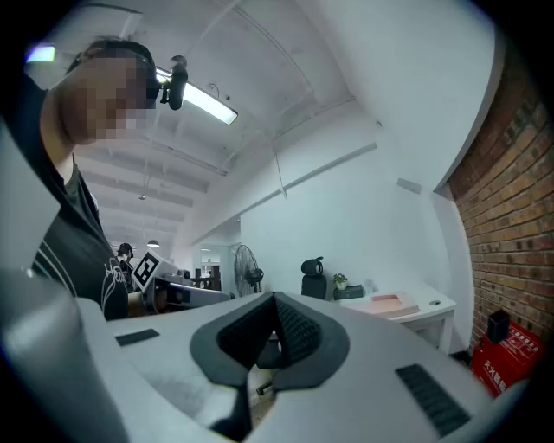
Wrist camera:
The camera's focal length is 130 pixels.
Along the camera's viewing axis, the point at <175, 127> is 1.72 m out.
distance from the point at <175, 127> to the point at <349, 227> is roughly 3.23 m
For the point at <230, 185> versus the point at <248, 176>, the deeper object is the point at <230, 185>.
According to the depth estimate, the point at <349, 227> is 1.16 m from the camera.
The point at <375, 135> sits 1.03 m from the camera.
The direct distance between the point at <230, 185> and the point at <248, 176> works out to 0.59 m.
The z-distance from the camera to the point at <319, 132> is 1.49 m.
